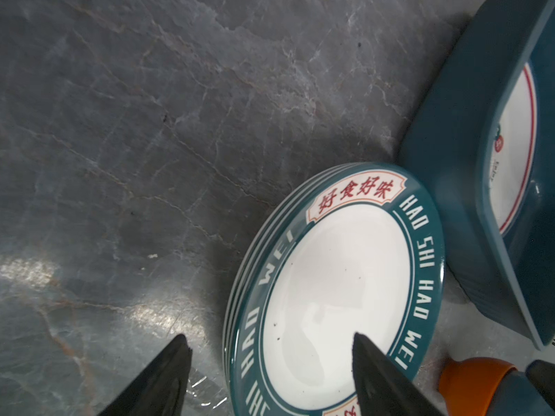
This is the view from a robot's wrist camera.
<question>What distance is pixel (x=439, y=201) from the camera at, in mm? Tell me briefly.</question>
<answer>Along the camera's viewing axis, pixel (x=439, y=201) is 183mm out.</answer>
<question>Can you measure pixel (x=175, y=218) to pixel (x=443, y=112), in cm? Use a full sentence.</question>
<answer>In the real scene, pixel (x=175, y=218) and pixel (x=443, y=112) are separated by 19.9cm, point to point.</answer>
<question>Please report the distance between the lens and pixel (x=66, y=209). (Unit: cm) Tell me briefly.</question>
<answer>From the viewpoint of this photo, pixel (x=66, y=209) is 10.3cm away.</answer>
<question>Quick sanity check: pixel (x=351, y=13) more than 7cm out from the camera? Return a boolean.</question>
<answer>True</answer>
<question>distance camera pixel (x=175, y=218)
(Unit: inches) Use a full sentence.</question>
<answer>Relative to the camera, pixel (x=175, y=218) sits at a depth of 5.0in.</answer>
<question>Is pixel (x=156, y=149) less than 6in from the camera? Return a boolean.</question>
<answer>True</answer>
